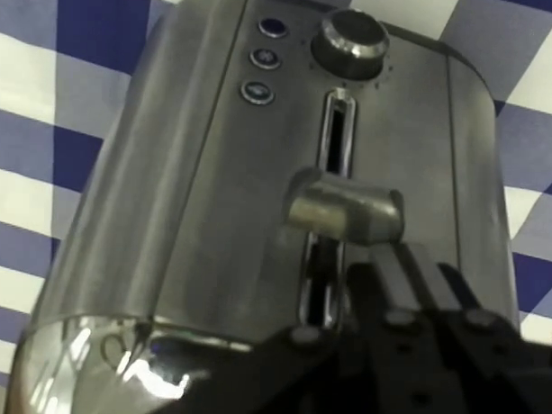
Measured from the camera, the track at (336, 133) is 20.9 cm away.
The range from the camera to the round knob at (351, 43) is 22.1 cm.
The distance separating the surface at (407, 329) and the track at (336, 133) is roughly 9.7 cm.
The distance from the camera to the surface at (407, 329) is 12.4 cm.
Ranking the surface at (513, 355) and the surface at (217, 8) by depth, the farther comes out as the surface at (217, 8).
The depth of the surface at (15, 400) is 17.7 cm.
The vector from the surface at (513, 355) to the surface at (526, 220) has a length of 23.1 cm.
